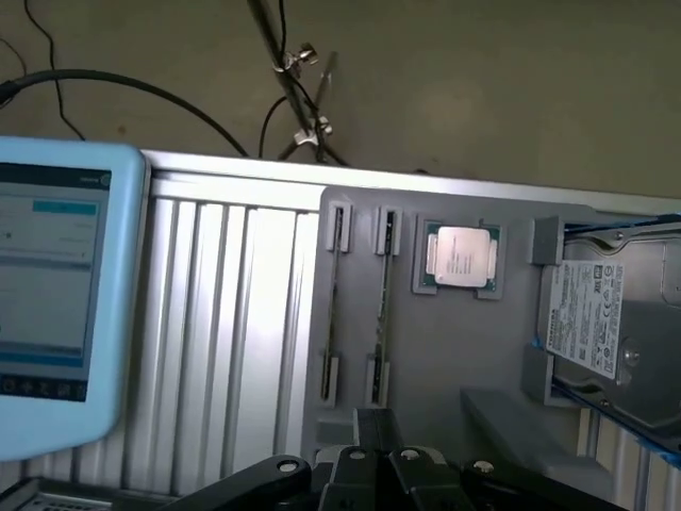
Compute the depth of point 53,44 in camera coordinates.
118.8 centimeters
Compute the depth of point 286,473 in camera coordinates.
9.6 centimeters
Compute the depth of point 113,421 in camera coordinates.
28.8 centimeters
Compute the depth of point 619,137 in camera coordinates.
114.2 centimeters
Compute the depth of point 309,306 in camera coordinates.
32.5 centimeters
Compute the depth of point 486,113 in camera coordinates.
115.4 centimeters
